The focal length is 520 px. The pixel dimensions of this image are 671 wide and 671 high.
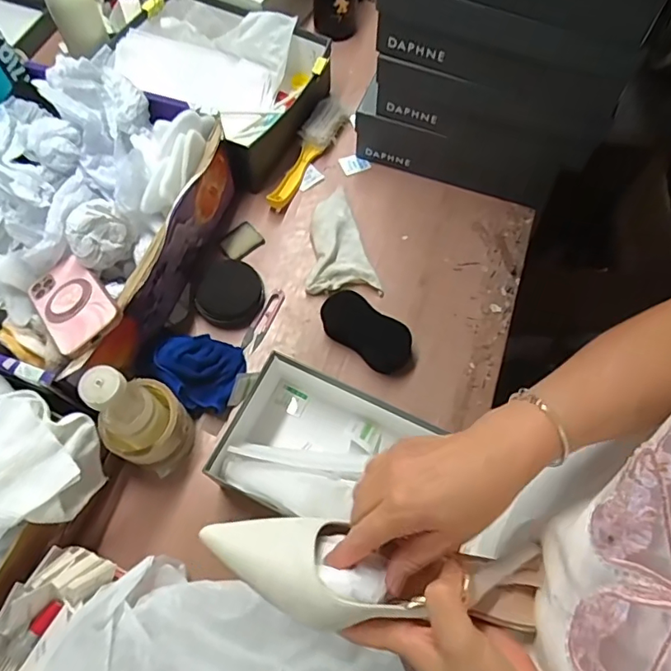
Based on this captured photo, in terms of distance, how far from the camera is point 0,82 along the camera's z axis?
0.660 m

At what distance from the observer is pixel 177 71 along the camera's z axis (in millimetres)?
843

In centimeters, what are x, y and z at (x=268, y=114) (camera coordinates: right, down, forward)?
(-10.8, -35.3, 83.8)

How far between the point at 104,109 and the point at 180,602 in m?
0.557

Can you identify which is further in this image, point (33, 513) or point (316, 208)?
point (316, 208)

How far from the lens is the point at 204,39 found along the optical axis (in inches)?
33.01

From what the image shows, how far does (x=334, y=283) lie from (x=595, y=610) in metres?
0.517

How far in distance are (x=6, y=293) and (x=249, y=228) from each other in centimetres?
32.3

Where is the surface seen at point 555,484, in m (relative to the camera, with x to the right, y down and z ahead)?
(0.181, 0.122, 0.430)

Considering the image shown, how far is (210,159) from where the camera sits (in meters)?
0.661

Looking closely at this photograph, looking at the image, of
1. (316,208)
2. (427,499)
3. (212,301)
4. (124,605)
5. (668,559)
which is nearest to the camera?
(668,559)

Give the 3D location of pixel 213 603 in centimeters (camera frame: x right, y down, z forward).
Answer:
(-11.9, 26.2, 51.1)

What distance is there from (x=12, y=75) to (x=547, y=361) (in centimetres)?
126.7

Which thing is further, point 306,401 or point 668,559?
point 306,401

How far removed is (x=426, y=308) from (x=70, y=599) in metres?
0.530

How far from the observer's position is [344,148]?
0.854 meters

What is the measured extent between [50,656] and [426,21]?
2.397 ft

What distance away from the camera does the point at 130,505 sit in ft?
2.028

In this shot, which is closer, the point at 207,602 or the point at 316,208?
the point at 207,602

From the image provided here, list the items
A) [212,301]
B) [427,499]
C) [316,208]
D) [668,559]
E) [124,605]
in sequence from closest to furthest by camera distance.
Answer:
1. [668,559]
2. [427,499]
3. [124,605]
4. [212,301]
5. [316,208]

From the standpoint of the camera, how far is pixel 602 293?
3.754 feet

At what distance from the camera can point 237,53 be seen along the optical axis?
823 millimetres

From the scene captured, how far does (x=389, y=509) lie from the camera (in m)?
0.331
